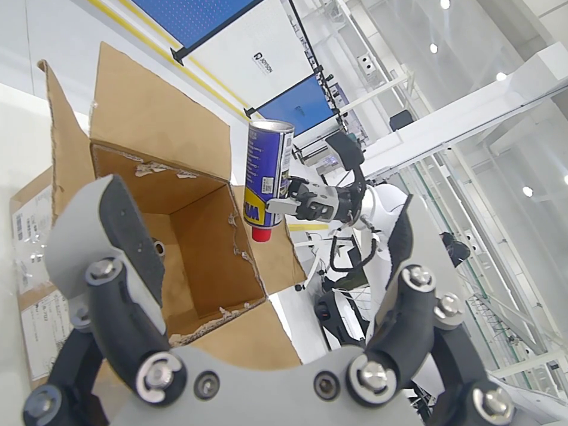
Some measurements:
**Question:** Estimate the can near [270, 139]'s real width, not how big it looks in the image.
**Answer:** 6.5 cm

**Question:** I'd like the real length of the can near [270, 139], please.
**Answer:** 19.1 cm

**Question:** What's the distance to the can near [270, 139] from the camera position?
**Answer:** 38.7 cm

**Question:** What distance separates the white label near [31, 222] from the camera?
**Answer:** 32.6 cm

